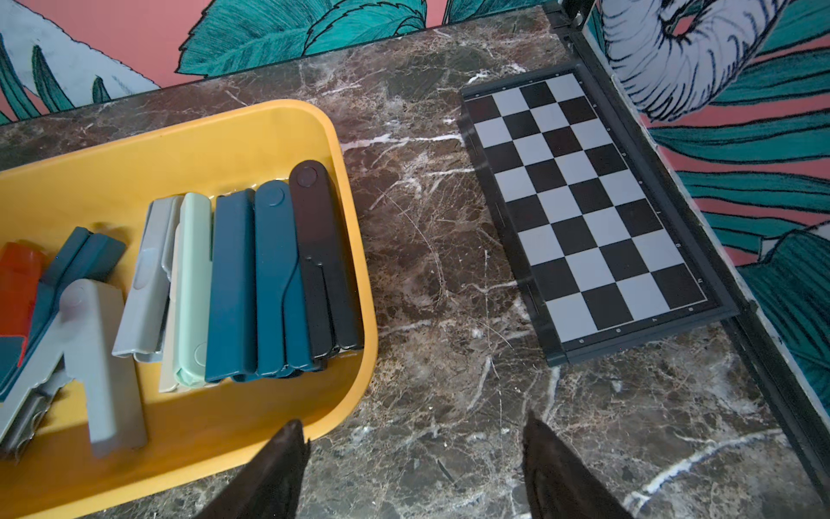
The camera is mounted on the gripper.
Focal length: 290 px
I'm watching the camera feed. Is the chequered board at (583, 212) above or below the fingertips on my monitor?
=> Above
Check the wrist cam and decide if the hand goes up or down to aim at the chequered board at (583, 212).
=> Up
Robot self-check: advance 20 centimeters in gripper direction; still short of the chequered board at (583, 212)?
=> Nope
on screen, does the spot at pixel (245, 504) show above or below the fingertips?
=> Below
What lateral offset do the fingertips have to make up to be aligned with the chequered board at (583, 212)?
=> 13.9 centimeters right
